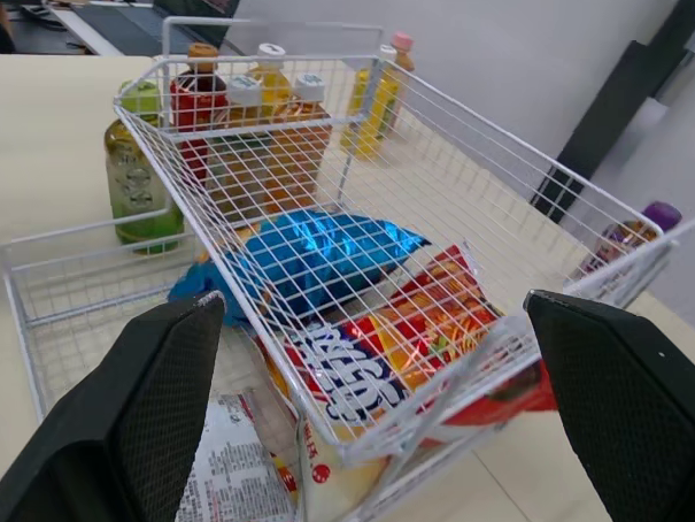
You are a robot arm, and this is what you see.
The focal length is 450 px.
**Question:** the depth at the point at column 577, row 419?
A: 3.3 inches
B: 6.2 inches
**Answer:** A

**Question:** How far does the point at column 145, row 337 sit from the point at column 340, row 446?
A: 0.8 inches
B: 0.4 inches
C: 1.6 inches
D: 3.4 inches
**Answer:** D

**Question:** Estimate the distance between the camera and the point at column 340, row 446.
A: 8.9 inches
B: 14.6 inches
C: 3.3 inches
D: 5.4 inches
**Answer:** D

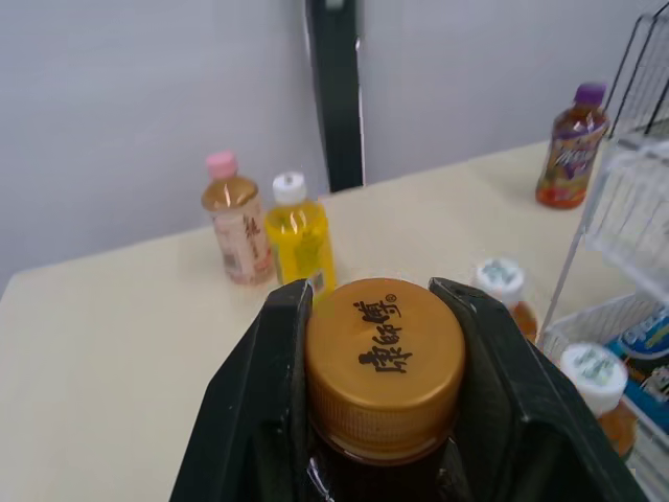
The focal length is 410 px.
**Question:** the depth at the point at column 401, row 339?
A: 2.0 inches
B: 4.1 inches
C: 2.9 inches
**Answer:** C

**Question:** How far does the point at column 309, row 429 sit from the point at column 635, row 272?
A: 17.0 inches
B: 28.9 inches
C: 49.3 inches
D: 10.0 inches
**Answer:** D

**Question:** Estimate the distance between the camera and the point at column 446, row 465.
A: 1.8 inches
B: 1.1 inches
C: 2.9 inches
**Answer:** C

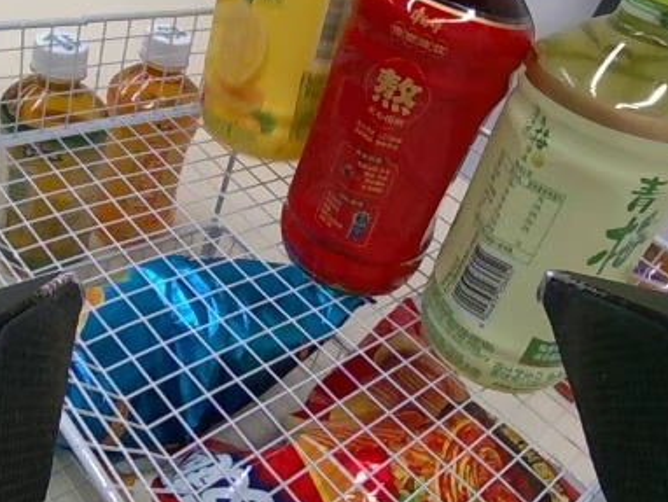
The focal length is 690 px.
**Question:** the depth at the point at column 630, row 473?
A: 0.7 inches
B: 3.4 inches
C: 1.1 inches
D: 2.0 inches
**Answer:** B

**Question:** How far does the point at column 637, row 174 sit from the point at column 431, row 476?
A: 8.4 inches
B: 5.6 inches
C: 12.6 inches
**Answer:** B

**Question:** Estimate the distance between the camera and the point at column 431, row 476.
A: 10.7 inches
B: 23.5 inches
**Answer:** A

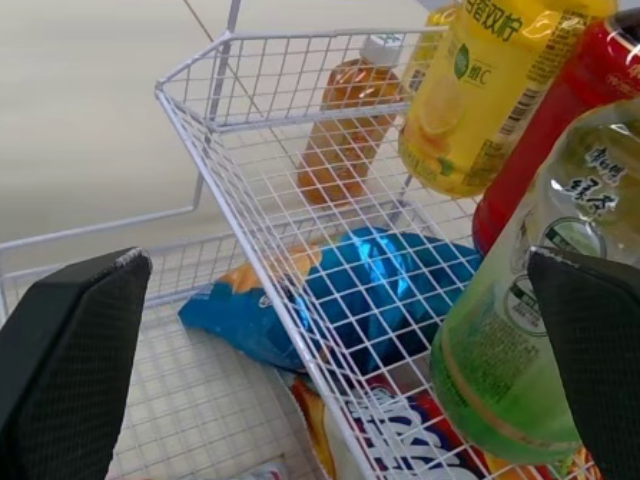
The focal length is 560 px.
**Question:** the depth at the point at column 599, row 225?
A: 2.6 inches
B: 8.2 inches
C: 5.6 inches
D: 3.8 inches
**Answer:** C

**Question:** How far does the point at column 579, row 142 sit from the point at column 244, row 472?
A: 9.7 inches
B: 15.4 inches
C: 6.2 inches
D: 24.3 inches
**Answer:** A

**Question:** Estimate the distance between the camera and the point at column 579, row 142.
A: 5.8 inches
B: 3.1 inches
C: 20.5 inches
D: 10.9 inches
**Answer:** A

